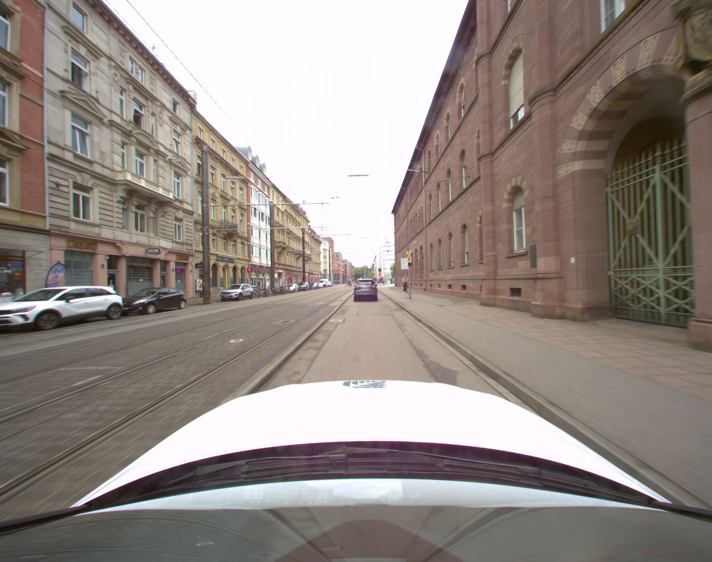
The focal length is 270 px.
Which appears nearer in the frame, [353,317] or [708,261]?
[708,261]

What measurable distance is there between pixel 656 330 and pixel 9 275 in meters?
24.3

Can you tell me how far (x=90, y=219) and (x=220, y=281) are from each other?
14.3m

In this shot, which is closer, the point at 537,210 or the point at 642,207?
the point at 642,207

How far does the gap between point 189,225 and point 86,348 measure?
72.6 feet

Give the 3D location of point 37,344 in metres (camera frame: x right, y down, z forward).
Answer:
(-8.87, 1.77, 7.31)

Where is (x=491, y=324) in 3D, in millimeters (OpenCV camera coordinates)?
(3904, 1330, 7976)

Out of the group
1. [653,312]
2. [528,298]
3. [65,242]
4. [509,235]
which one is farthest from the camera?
[65,242]

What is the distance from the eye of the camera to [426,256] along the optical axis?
3021 centimetres

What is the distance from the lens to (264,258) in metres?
42.3

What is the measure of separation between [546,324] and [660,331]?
2.18 m

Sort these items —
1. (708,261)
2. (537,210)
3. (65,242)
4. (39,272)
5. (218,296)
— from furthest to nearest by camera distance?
(218,296) → (65,242) → (39,272) → (537,210) → (708,261)

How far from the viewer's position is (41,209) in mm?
13608

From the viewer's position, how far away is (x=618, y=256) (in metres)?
8.14

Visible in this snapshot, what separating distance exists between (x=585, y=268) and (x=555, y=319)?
171cm

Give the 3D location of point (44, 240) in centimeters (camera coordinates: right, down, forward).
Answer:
(-1619, -197, 1363)

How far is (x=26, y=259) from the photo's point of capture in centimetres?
1279

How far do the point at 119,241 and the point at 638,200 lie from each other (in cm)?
2615

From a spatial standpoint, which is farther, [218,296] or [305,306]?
[218,296]

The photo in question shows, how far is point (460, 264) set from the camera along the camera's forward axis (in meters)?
19.3

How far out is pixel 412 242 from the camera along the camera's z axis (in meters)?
39.4

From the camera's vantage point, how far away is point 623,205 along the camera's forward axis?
7614mm

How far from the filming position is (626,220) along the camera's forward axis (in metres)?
7.23
